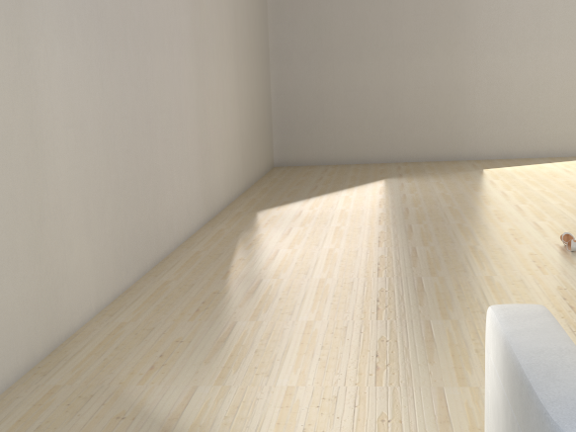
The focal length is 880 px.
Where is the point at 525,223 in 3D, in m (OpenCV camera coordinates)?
(1.73, 0.06, 6.50)

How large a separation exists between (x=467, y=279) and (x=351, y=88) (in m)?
6.96

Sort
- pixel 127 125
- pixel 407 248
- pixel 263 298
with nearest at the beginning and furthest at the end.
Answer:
pixel 263 298 → pixel 127 125 → pixel 407 248

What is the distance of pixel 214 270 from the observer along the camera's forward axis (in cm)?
530

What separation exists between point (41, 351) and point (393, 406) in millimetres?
1545

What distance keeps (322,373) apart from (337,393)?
235mm

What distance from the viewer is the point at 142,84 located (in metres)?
5.35

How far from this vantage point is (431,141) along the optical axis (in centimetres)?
1148

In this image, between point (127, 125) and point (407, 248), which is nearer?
point (127, 125)

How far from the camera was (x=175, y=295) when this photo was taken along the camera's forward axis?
4699mm

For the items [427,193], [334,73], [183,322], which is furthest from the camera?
[334,73]

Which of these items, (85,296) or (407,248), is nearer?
(85,296)

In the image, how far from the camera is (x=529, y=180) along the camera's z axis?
358 inches

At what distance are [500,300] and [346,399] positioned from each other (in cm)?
156

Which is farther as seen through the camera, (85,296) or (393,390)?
(85,296)

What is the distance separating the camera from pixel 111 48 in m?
4.74

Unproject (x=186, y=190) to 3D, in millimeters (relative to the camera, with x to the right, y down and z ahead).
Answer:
(-750, -188, 6442)

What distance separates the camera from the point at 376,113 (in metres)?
11.5

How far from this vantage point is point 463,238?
19.7ft

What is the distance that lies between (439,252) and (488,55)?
6.29 metres

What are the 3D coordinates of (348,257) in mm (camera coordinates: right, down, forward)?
(378, 263, 5532)

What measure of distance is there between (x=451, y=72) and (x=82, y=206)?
26.1 feet

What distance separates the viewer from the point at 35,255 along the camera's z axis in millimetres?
3596
